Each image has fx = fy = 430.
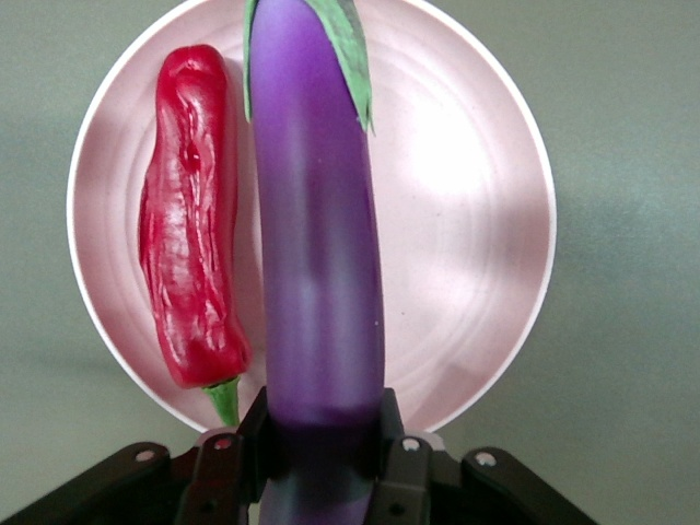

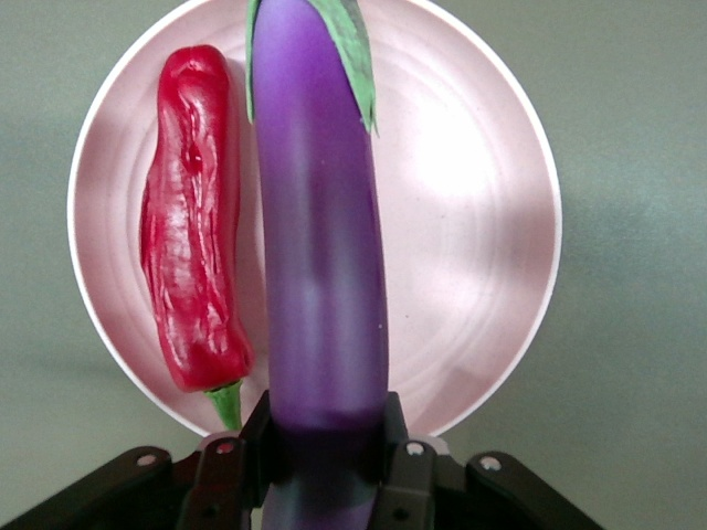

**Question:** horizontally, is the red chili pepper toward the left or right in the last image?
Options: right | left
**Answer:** left

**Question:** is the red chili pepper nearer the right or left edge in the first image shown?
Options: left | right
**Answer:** left

